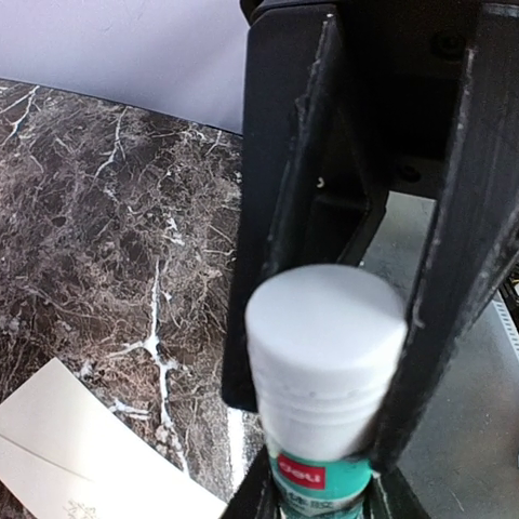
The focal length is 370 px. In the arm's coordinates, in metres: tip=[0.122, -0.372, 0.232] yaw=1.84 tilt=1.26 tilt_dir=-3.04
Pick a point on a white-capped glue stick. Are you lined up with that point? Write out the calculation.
White-capped glue stick: pixel (327, 329)
Where the gripper would land if lowered vertically: (192, 516)
Gap right in the picture ≈ -0.028 m, ignoring height (the point only appears right of the landing spot because of the viewpoint)
Gap up in the picture ≈ 0.000 m
Picture right, in the arm's axes = (cos(yaw), sin(yaw)) = (cos(1.84), sin(1.84)) = (-0.266, 0.964)
Picture up, in the arm's axes = (-sin(yaw), cos(yaw)) = (-0.964, -0.266)
Move = gap right × picture right + gap up × picture up = -0.028 × (-0.266, 0.964) + 0.000 × (-0.964, -0.266) = (0.007, -0.027) m
New position = tip + move = (0.122, -0.372) + (0.007, -0.027) = (0.129, -0.399) m
Distance to move = √(0.007² + (-0.027)²) = 0.028 m
Lined up (within 0.02 m)? 0.028 ≥ 0.02, so no
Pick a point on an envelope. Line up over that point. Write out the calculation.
Envelope: pixel (62, 453)
Where the gripper would land if lowered vertically: (192, 516)
Gap right in the picture ≈ -0.108 m
Gap up in the picture ≈ 0.022 m
Picture right, in the arm's axes = (cos(yaw), sin(yaw)) = (cos(1.84), sin(1.84)) = (-0.266, 0.964)
Picture up, in the arm's axes = (-sin(yaw), cos(yaw)) = (-0.964, -0.266)
Move = gap right × picture right + gap up × picture up = -0.108 × (-0.266, 0.964) + 0.022 × (-0.964, -0.266) = (0.008, -0.110) m
New position = tip + move = (0.122, -0.372) + (0.008, -0.110) = (0.130, -0.482) m
Distance to move = √(0.008² + (-0.110)²) = 0.110 m
Lined up to begin with (within 0.02 m)? 0.110 ≥ 0.02, so no
